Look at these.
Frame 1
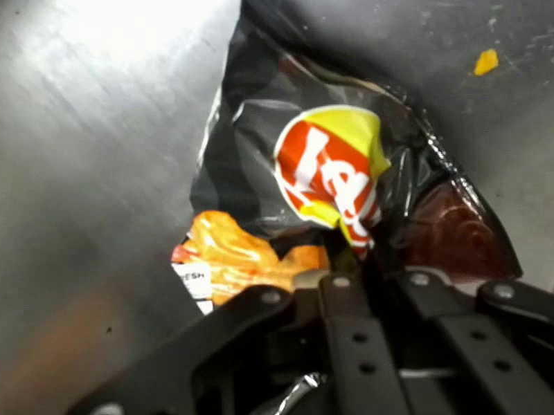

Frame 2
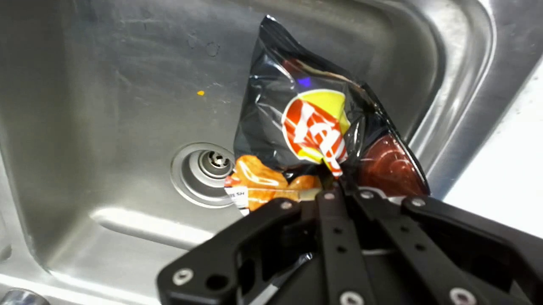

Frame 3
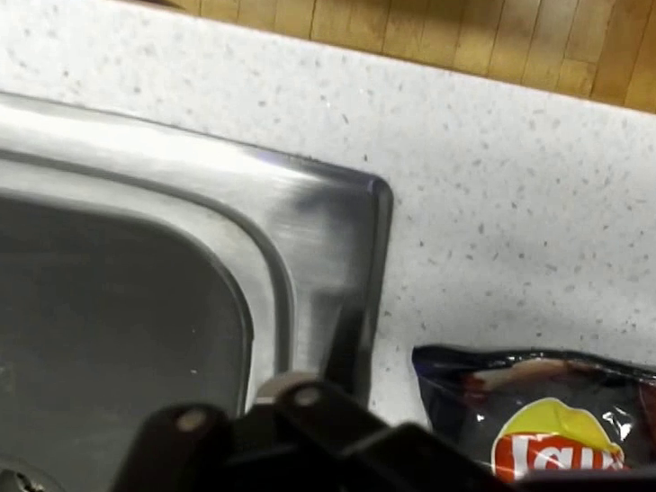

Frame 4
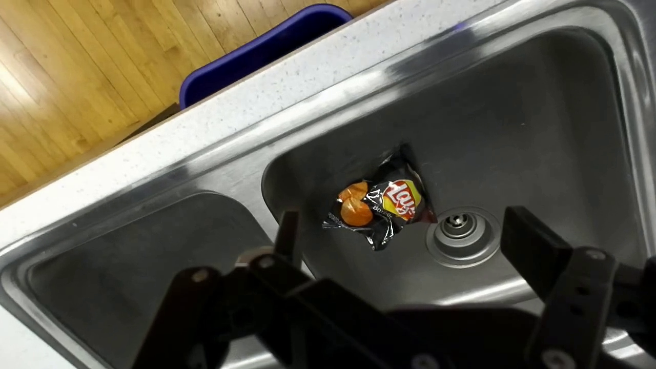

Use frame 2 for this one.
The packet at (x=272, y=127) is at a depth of 15.5 centimeters.
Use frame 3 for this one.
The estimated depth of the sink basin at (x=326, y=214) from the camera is 25.4 centimeters.
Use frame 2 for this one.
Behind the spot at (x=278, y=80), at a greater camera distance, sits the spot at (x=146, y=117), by 25.7 centimeters.
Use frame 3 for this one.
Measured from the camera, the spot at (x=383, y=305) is 26.6 centimeters away.
